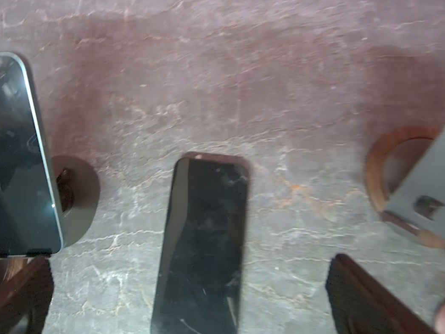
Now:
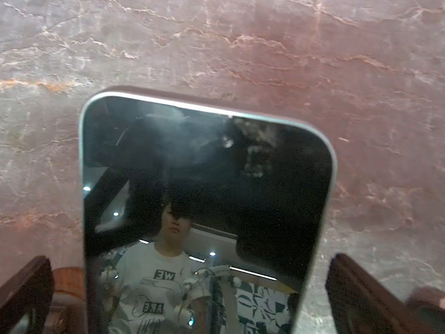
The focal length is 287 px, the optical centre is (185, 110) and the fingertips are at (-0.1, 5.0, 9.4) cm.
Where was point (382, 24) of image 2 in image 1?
[161, 14]
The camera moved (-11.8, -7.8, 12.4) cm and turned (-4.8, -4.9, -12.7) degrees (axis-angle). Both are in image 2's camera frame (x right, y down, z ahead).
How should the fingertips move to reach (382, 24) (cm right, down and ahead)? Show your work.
Match in image 1: (161, 14)
Lens distortion: small
Without the rotation = (161, 14) rotated by (4.8, 4.9, 12.7) degrees = (210, -14)
Shift in x = 210 - 382 = -172 px
Pixels from centre = 210 - 185 = 25 px
Depth = (focal length * move right - pixels from centre * move ahead) / shift = (287 * (-11.8) - 25 * 12.4) / (-172) = (-3386.6 - 310) / (-172) = -3696.6 / (-172) = 21.5 cm
Right of the camera ~ 14.8 cm
Down from the camera ~ -6.0 cm
From the fingertips = (right, down, depth) - fingertips = (14.8, -6.0, 21.5) - (-0.1, 5.0, 9.4) = (14.9, -11.0, 12.1) cm
If I closed now, would that point be between the fingertips? no
